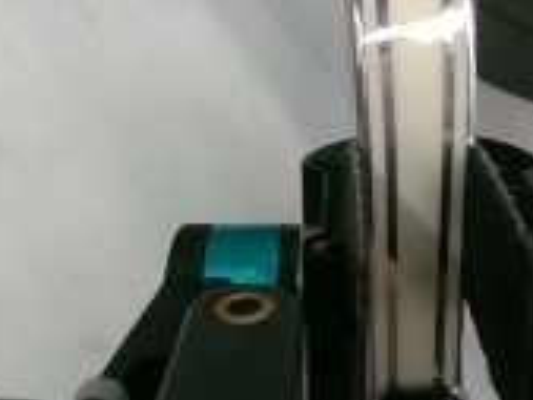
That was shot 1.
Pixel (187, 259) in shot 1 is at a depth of 8.5cm.
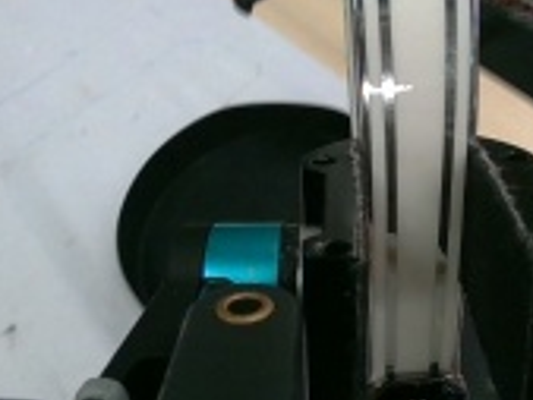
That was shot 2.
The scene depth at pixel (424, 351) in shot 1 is 9.8cm.
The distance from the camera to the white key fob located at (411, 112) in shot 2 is 9.2cm.
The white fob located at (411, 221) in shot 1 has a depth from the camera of 9.4cm.
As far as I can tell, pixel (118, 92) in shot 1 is 16.4cm from the camera.
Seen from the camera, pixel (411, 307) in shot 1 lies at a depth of 9.6cm.
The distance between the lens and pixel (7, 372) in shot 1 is 15.3cm.
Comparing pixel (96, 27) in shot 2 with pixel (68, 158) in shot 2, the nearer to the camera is pixel (68, 158) in shot 2.
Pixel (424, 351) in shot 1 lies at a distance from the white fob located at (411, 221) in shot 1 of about 1.9cm.
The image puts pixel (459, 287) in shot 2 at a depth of 10.1cm.
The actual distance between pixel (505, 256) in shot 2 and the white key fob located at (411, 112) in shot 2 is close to 2.4cm.
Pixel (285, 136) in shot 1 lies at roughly 15.3cm from the camera.
